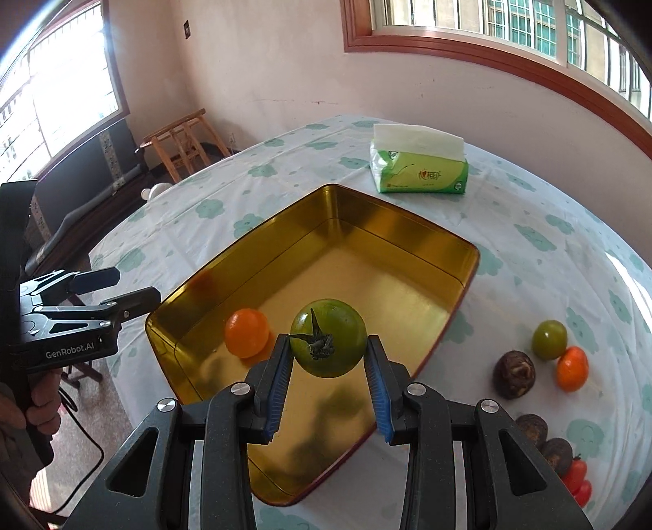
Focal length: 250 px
Not the length, the width: how wide is the green tomato @ column 329, row 348? Approx. 3.4 cm
How far away does the green tissue pack @ column 410, row 157 sit from the point where this was shot? Approx. 28.9 cm
